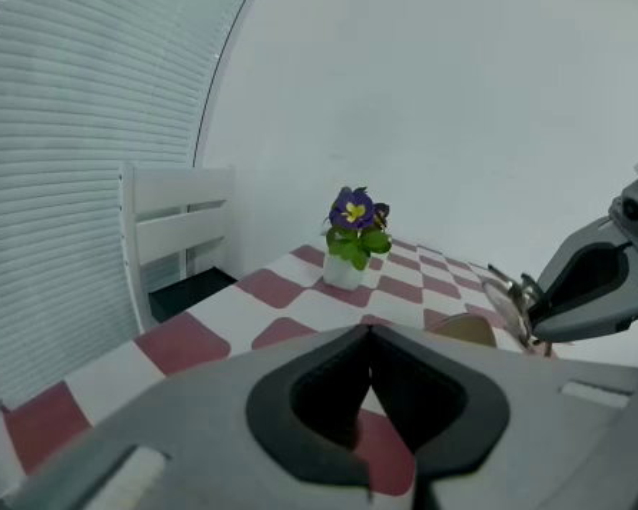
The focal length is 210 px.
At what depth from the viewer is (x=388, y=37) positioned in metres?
0.472

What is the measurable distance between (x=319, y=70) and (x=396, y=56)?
27.3cm

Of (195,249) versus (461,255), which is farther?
(195,249)

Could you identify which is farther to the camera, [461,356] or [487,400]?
[461,356]

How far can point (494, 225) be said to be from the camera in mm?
536

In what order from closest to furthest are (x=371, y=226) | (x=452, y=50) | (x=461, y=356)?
1. (x=461, y=356)
2. (x=371, y=226)
3. (x=452, y=50)

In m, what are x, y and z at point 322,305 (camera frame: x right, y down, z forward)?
(0.004, 0.068, 0.295)

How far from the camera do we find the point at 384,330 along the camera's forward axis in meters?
0.099

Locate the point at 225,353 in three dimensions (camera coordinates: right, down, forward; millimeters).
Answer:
(-88, 91, 195)

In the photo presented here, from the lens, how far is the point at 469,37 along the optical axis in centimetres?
36.4

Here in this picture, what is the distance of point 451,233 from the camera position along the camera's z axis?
0.603 meters

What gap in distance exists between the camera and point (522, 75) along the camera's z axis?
33.5cm

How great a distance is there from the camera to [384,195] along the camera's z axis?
2.154 feet

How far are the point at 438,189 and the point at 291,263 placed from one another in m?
0.507

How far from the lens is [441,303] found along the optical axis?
34.8 centimetres

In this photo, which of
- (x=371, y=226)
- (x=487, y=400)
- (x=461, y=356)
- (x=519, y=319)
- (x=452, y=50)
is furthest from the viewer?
(x=452, y=50)

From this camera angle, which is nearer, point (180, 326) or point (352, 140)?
point (180, 326)

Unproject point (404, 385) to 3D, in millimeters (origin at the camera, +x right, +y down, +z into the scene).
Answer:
(33, 56, 81)

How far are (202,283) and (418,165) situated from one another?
0.791 metres

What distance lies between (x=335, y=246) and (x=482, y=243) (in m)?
0.575

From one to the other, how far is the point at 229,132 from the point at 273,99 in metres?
0.231

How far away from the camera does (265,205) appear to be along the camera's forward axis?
854 mm

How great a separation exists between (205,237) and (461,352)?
75.9cm
